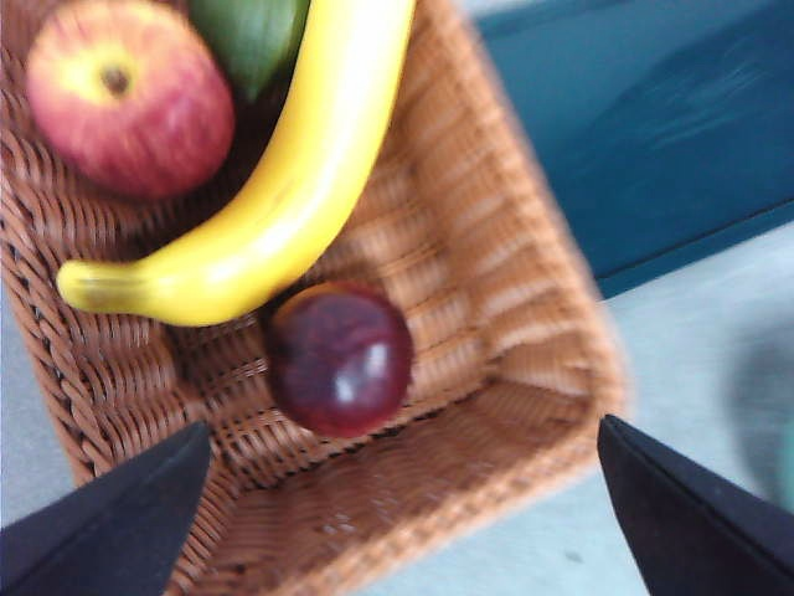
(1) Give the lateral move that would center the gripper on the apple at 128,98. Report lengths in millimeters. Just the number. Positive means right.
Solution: -96
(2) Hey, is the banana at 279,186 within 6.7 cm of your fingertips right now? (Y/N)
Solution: N.
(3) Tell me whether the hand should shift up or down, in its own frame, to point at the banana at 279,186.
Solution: up
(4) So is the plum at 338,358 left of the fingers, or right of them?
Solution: left
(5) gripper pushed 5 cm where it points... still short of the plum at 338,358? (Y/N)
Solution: Y.
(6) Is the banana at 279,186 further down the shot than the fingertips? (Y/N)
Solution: N.
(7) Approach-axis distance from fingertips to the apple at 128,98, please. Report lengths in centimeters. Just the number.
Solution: 10.0
